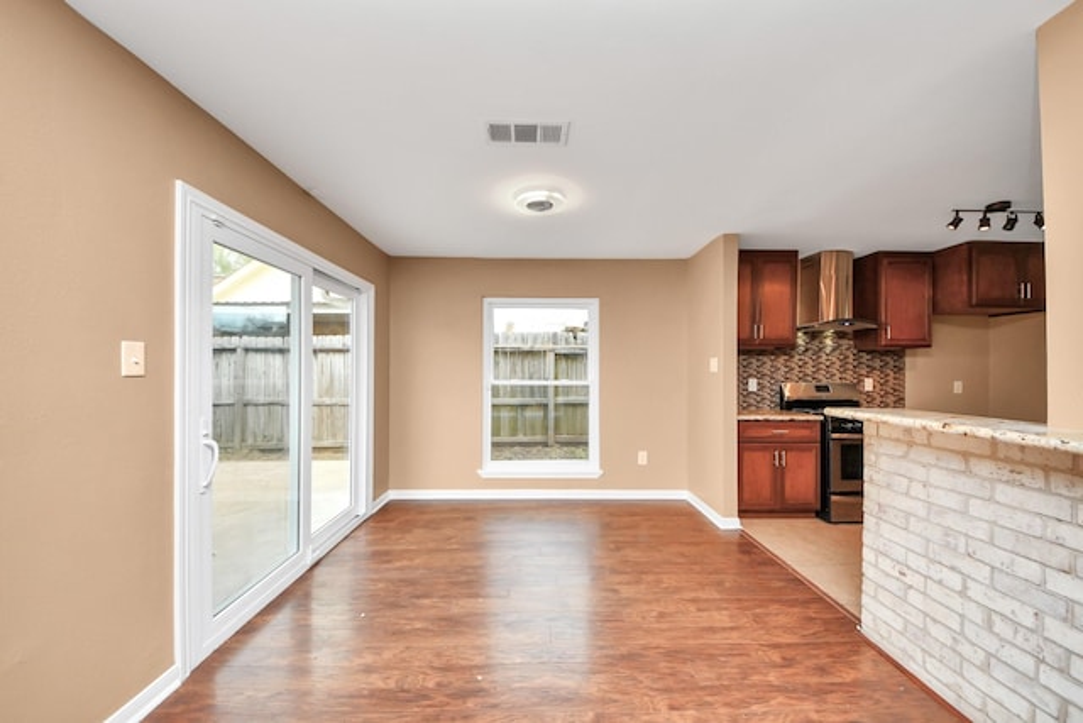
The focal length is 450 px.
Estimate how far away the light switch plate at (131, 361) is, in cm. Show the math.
Endpoints: (133, 341), (133, 377)
True size ~ 13.3 cm
Size in pixels = 377 - 341 = 36 px
Distance from the camera = focal length * true size / size in pixels = 450 * 13.3 / 36 = 166.2 cm
